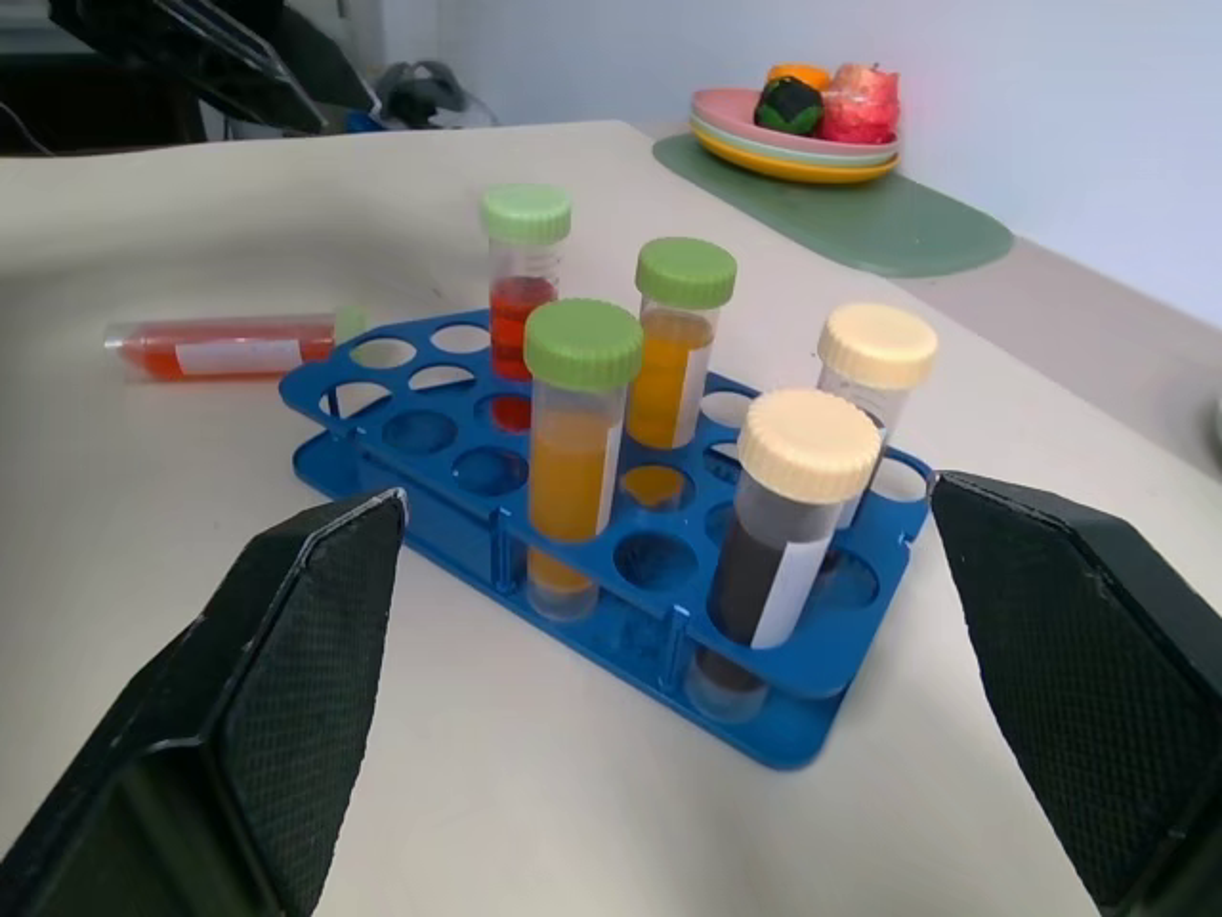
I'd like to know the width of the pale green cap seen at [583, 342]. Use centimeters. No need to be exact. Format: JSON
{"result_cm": 3}
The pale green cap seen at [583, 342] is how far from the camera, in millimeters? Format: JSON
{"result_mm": 212}
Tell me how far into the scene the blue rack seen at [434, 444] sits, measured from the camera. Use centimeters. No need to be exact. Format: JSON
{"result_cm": 30}
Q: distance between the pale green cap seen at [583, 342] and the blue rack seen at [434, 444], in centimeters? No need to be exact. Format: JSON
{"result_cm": 11}
